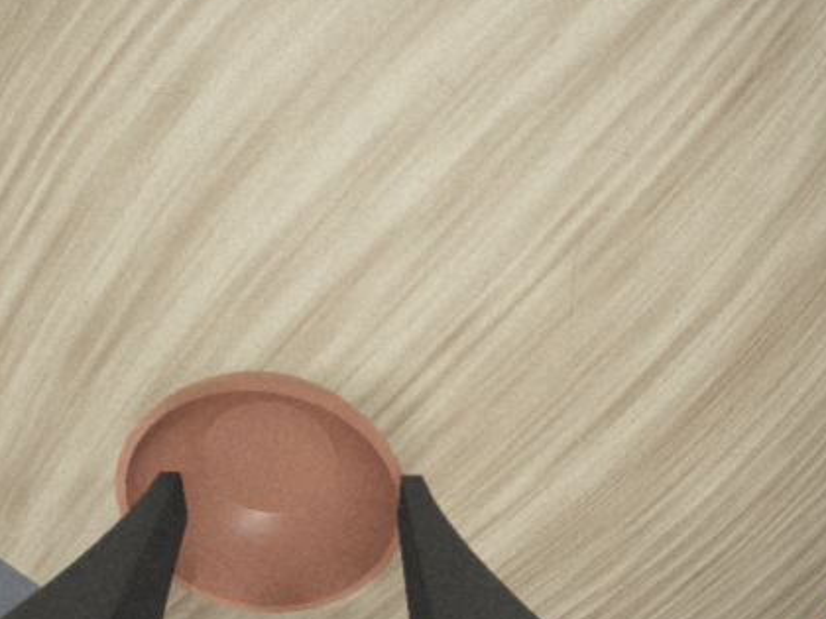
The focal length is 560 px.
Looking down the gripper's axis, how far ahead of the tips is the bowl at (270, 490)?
0.028 meters
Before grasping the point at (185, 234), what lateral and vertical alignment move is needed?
left: 0.028 meters, up: 0.061 meters
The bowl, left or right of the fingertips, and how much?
left: 0.009 meters
